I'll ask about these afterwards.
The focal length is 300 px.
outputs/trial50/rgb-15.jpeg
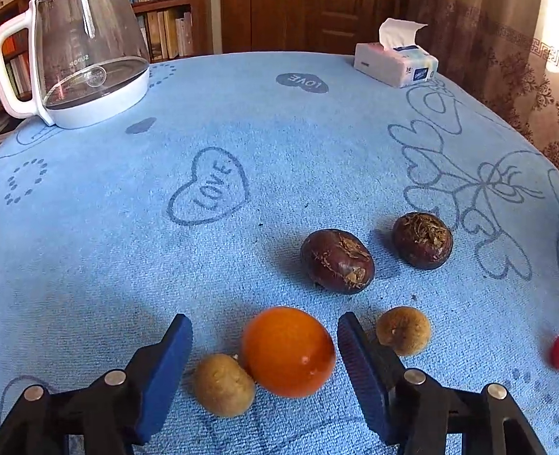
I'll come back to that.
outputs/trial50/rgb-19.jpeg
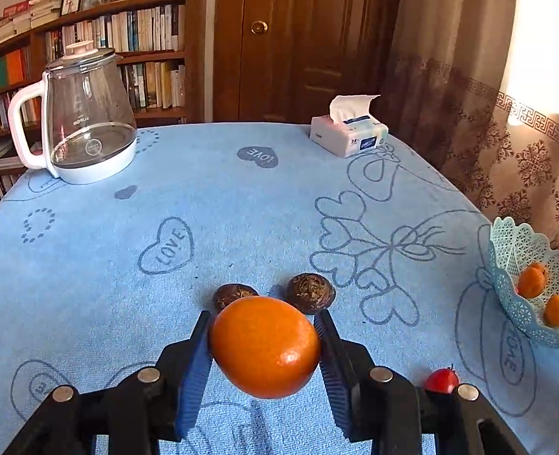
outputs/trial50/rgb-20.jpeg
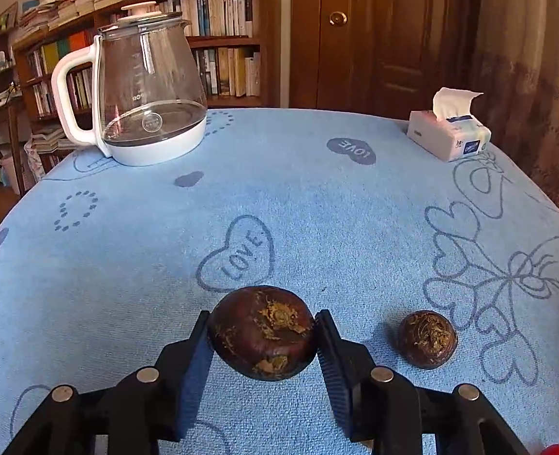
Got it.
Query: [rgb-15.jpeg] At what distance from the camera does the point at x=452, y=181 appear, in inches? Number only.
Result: 9.3
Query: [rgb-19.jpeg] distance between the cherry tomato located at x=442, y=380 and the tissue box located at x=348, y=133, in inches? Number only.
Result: 15.7
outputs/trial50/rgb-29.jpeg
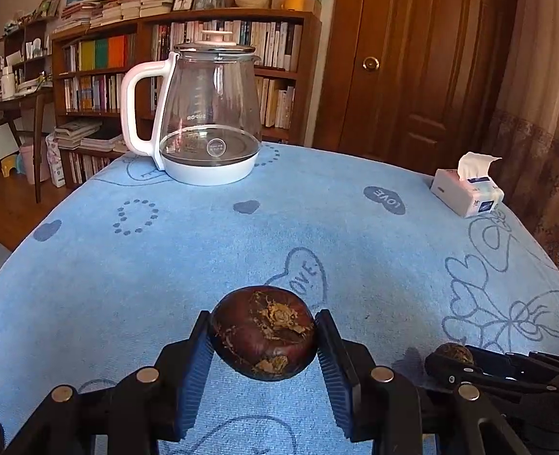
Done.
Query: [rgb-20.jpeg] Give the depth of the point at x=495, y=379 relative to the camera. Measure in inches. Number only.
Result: 5.7
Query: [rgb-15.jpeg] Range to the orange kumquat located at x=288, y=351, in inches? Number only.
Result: 4.1
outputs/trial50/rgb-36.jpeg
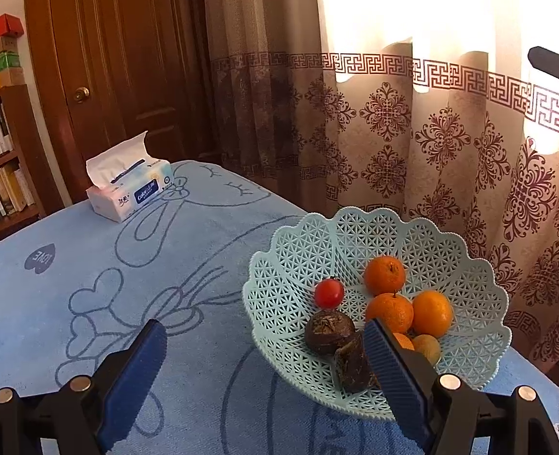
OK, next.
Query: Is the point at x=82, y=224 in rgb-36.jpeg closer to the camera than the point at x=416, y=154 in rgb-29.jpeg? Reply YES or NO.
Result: YES
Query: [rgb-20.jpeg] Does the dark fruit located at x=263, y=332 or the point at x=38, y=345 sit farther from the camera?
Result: point at x=38, y=345
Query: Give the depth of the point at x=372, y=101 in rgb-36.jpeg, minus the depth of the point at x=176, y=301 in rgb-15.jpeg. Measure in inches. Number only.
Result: 19.1
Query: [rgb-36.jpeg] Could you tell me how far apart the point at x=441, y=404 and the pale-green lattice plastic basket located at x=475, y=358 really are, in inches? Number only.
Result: 6.0
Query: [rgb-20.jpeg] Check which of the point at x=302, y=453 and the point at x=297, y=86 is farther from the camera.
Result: point at x=297, y=86
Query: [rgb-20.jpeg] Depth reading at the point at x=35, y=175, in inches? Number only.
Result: 62.4
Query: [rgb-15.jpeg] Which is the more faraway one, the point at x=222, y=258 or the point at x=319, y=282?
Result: point at x=222, y=258
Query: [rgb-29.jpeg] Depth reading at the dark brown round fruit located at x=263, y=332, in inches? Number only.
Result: 3.8
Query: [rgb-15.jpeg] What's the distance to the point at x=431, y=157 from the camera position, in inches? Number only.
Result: 10.1
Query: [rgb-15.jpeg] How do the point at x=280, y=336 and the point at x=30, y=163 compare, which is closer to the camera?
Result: point at x=280, y=336
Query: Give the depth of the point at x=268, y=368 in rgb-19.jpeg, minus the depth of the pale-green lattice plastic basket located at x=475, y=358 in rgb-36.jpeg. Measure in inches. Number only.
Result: -2.9
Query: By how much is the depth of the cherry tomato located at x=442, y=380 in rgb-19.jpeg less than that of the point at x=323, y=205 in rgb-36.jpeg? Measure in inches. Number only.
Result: 35.4
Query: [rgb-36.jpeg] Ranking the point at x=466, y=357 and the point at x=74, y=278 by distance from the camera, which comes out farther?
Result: point at x=74, y=278
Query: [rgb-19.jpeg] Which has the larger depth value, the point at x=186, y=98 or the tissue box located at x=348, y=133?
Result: point at x=186, y=98
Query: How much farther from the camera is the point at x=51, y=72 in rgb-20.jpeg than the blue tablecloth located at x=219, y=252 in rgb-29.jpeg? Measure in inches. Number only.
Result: 36.5
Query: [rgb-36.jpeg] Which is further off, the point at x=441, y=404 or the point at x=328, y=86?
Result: point at x=328, y=86
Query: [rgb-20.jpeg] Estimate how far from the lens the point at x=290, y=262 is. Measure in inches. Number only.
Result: 8.9
